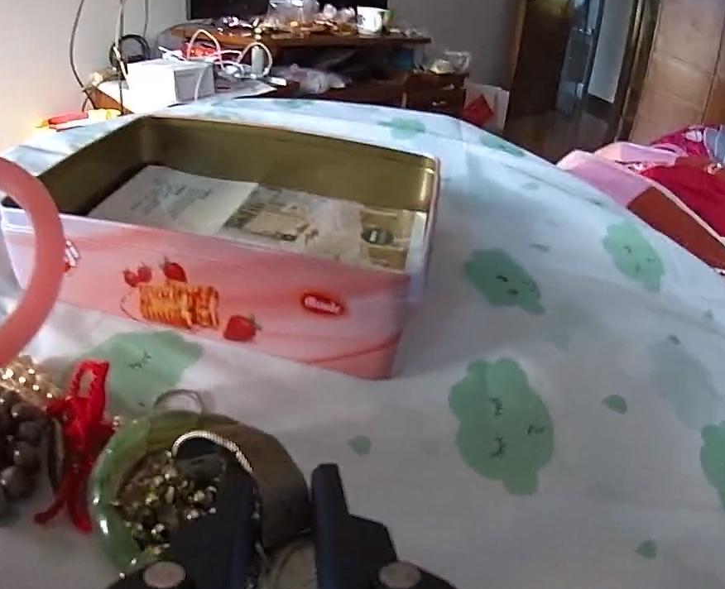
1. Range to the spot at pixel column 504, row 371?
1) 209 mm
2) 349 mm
1
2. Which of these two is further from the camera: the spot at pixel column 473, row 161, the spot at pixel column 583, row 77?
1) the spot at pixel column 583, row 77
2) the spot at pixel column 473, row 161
1
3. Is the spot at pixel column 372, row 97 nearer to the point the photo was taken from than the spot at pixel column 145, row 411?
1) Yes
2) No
2
